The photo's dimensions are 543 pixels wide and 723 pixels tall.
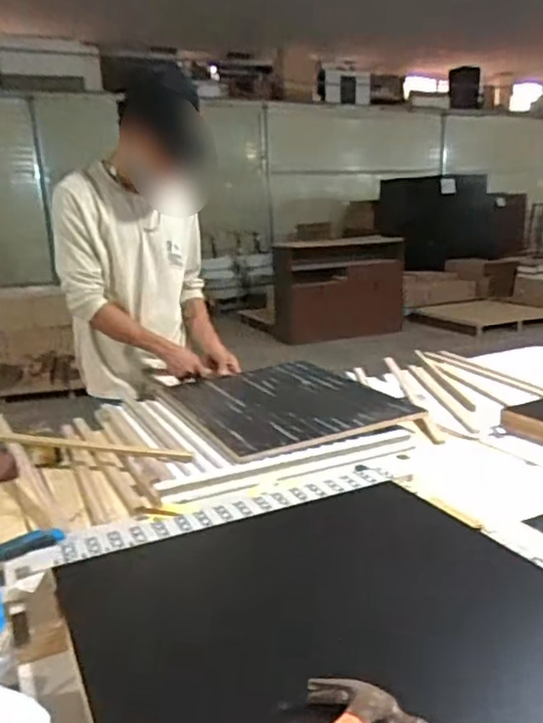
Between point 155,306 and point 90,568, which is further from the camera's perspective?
point 155,306

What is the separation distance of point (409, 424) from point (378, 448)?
162 mm

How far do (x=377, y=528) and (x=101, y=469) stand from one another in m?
0.607

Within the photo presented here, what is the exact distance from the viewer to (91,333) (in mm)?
1647

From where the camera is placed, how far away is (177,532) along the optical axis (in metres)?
0.855

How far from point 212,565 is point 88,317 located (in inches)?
39.73

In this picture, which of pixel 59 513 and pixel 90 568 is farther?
pixel 59 513

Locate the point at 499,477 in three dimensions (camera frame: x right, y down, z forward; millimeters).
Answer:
(409, 210, 1108)

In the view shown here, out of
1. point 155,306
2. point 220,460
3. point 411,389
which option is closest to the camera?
point 220,460

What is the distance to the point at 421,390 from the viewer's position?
1580 millimetres

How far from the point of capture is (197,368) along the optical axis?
1.716m

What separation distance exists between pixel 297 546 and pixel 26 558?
1.187 ft

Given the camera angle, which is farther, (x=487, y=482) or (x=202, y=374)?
(x=202, y=374)

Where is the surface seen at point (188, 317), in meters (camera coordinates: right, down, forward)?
(-0.245, -0.125, 1.880)

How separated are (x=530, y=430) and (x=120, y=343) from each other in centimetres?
102.1

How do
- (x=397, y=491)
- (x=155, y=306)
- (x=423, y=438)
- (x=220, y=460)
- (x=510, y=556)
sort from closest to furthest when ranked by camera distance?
(x=510, y=556)
(x=397, y=491)
(x=220, y=460)
(x=423, y=438)
(x=155, y=306)

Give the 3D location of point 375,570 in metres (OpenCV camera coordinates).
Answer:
(0.133, 0.267, 0.787)

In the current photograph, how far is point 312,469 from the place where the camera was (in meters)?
1.098

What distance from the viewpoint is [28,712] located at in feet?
1.747

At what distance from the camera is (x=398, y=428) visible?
4.271 ft

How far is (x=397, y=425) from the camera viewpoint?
1.313 meters

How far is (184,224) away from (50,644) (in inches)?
50.84

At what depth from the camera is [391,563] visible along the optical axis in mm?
793
